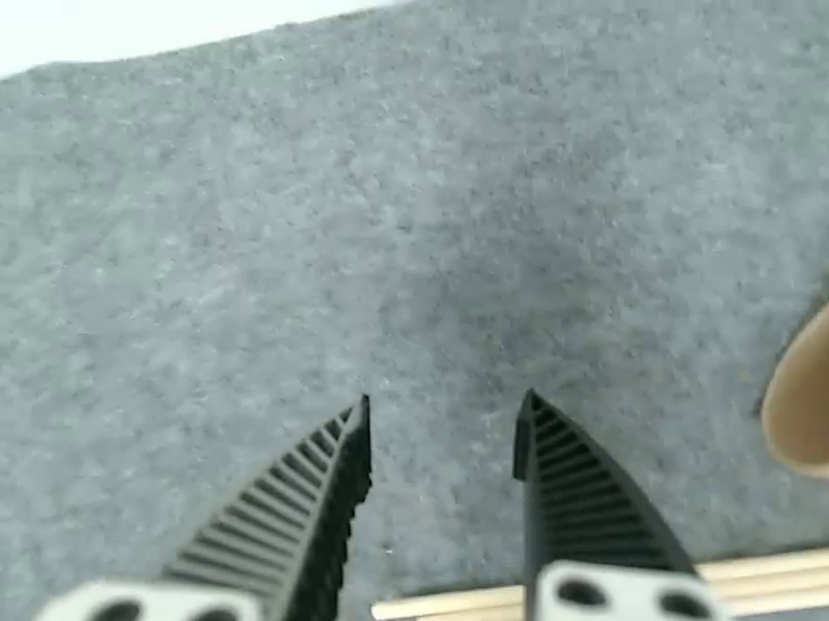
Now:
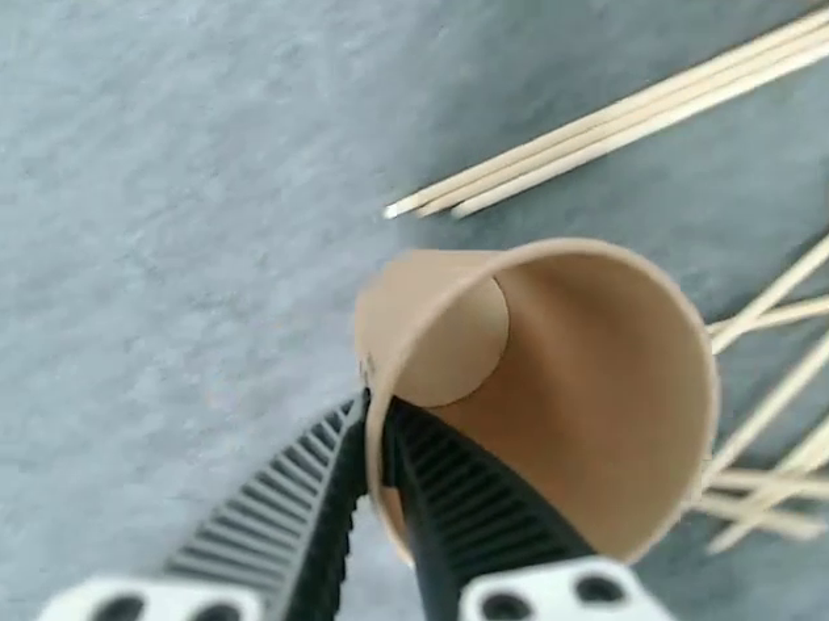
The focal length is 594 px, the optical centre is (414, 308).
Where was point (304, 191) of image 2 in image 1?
hidden
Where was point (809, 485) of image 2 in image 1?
out of view
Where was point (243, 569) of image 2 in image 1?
on the gripper
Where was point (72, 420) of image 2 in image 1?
out of view
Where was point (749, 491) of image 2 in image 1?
out of view
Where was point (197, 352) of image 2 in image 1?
out of view
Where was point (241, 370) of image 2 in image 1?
out of view
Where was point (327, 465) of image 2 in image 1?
on the gripper
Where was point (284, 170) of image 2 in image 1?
hidden
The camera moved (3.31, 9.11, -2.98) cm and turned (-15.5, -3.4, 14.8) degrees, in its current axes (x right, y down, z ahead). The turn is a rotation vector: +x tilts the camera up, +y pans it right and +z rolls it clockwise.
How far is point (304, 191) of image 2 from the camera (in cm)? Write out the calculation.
In image 1: hidden, so can't triangulate
Depth by eye ≈ 26.0 cm
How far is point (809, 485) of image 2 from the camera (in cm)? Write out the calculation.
In image 1: out of view, so can't triangulate
Depth by eye ≈ 24.5 cm
